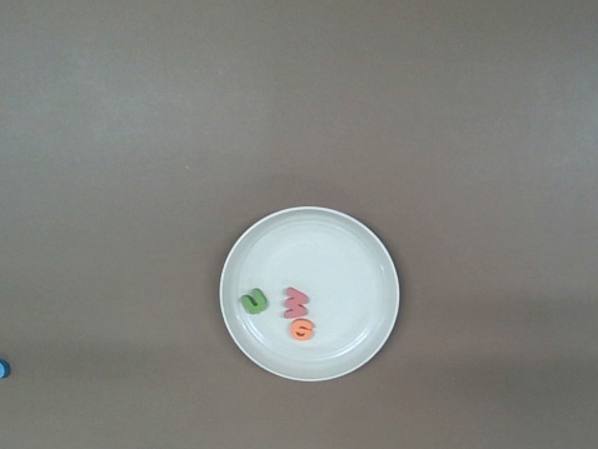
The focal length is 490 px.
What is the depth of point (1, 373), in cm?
57.6
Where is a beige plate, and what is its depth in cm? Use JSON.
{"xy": [327, 257], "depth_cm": 54.7}
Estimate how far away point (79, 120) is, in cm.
52.1
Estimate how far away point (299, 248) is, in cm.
54.5
